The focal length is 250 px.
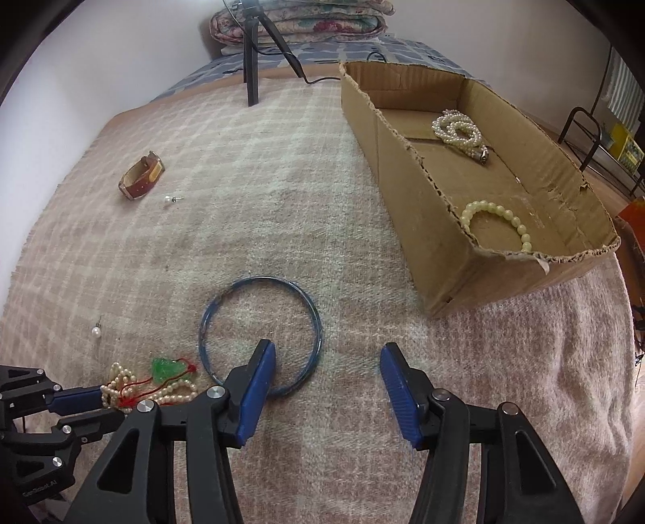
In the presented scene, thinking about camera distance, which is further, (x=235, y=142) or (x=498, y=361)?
(x=235, y=142)

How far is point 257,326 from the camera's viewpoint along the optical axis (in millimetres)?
131

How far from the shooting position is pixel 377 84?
0.688ft

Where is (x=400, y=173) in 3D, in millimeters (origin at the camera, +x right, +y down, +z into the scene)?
(38, -53, 112)

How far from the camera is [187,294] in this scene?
14.1cm

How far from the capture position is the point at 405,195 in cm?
11.4

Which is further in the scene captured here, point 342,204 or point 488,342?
point 342,204

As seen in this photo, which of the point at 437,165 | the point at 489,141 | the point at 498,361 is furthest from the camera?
the point at 489,141

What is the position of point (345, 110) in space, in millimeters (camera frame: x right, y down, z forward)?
(22, -181, 219)

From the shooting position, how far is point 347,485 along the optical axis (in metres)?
0.09

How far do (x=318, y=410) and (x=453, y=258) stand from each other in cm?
9.2

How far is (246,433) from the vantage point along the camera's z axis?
6.9 centimetres

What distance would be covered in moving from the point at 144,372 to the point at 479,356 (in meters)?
0.20

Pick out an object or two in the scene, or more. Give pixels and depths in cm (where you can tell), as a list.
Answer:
- bead bracelet [500,222]
- plaid blanket [282,194]: 17.4 cm
- pearl necklace [460,129]
- open cardboard box [403,210]: 12.4 cm
- blue bangle [260,331]

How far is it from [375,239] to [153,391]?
0.17 m

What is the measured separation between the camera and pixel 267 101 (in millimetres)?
272

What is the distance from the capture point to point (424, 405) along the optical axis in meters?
0.07

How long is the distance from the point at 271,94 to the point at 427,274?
34.7cm
